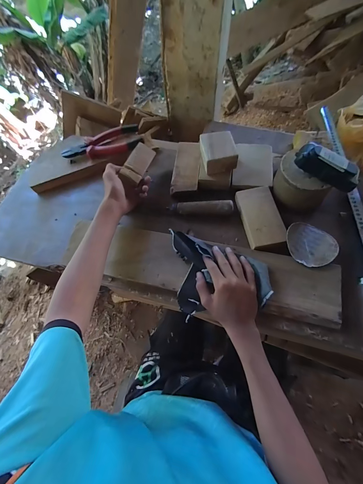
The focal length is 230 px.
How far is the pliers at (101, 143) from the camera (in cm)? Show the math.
Opposite edges: (63, 157), (140, 136)
Physical span across the line of sight ≈ 18.7 cm
Span in the image = √((140 − 63)² + (157 − 136)²) = 80 px
Distance = focal length × physical span / span in the image = 230 × 18.7 / 80 = 53.8 cm
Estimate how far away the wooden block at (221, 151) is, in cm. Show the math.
Opposite edges: (213, 132), (223, 172)
Physical span across the line of sight ≈ 8.5 cm
Span in the image = √((223 − 213)² + (172 − 132)²) = 41 px
Distance = focal length × physical span / span in the image = 230 × 8.5 / 41 = 47.7 cm
